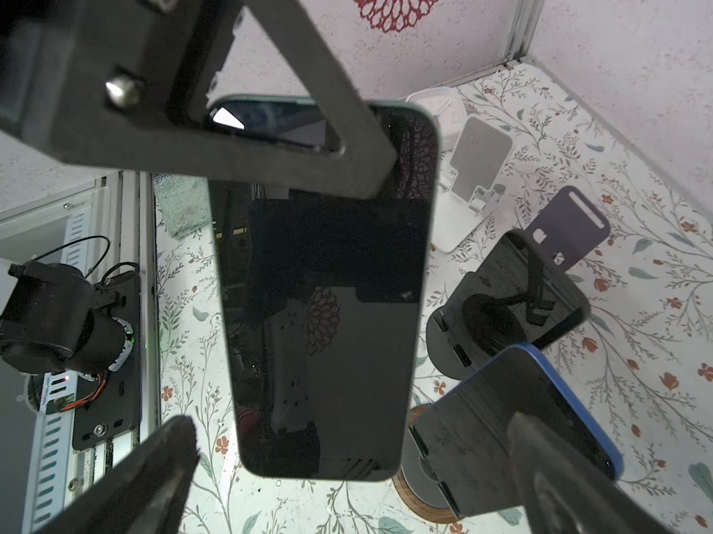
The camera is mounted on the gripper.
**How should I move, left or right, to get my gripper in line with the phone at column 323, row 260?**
left

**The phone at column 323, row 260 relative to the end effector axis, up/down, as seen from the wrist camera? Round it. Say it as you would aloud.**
four centimetres up

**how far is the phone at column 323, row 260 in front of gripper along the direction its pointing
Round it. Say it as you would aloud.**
three centimetres

